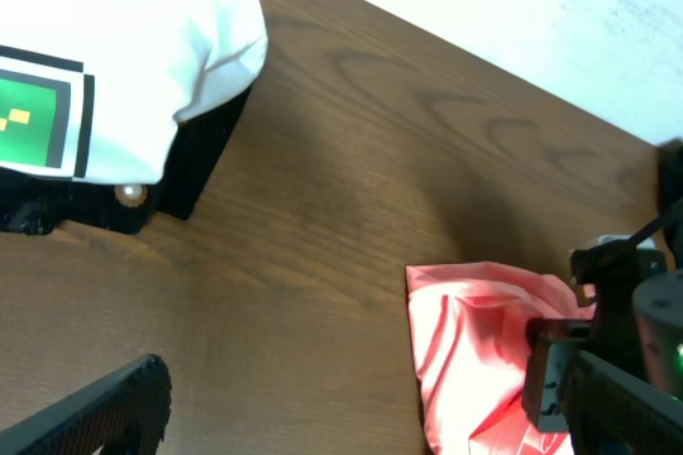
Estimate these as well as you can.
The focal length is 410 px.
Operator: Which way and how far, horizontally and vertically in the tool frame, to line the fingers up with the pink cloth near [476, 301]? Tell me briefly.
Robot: Move 0.107 metres right and 0.149 metres down.
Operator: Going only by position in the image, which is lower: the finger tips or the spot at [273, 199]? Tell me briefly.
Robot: The finger tips are lower in the image.
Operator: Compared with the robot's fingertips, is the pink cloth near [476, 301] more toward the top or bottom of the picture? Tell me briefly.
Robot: The pink cloth near [476, 301] is closer to the top edge than the robot's fingertips.
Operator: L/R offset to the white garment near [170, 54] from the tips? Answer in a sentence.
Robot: Taken left-right from the claw, the white garment is located 0.120 metres left.
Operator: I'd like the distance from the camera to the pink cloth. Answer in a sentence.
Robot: The camera sees the pink cloth at a depth of 0.368 metres.
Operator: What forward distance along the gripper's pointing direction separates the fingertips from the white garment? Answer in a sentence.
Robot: Depth-wise, along the approach, the white garment lies in front of the fingers by 0.213 metres.
